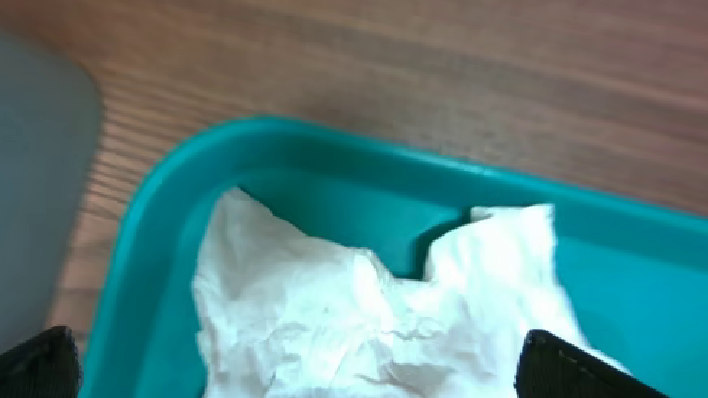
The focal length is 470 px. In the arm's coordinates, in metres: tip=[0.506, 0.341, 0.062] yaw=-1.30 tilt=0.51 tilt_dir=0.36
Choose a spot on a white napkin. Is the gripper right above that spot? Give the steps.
White napkin: at (356, 356)
Going straight down, the gripper lands at: (304, 308)
Offset right in the image ≈ 0.015 m
Offset up in the image ≈ -0.013 m
Image right, in the arm's axes = (cos(yaw), sin(yaw)) = (cos(-1.30), sin(-1.30)) = (0.267, -0.964)
Image up, in the arm's axes = (-sin(yaw), cos(yaw)) = (0.964, 0.267)
Move = offset right × image right + offset up × image up = 0.015 × (0.267, -0.964) + (-0.013) × (0.964, 0.267) = (-0.009, -0.018) m
Target = tip + move = (0.506, 0.341) + (-0.009, -0.018) = (0.497, 0.323) m
Distance to move = √((-0.009)² + (-0.018)²) = 0.02012 m
Lined up (within 0.02 m)? 0.02012 ≥ 0.02, so no
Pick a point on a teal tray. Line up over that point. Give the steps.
Teal tray: at (658, 265)
Going straight down, the gripper lands at: (304, 308)
Offset right in the image ≈ 0.116 m
Offset up in the image ≈ 0.013 m
Image right, in the arm's axes = (cos(yaw), sin(yaw)) = (cos(-1.30), sin(-1.30)) = (0.267, -0.964)
Image up, in the arm's axes = (-sin(yaw), cos(yaw)) = (0.964, 0.267)
Move = offset right × image right + offset up × image up = 0.116 × (0.267, -0.964) + 0.013 × (0.964, 0.267) = (0.044, -0.108) m
Target = tip + move = (0.506, 0.341) + (0.044, -0.108) = (0.550, 0.233) m
Distance to move = √(0.044² + (-0.108)²) = 0.117 m
Lined up to begin with (within 0.02 m)? 0.117 ≥ 0.02, so no
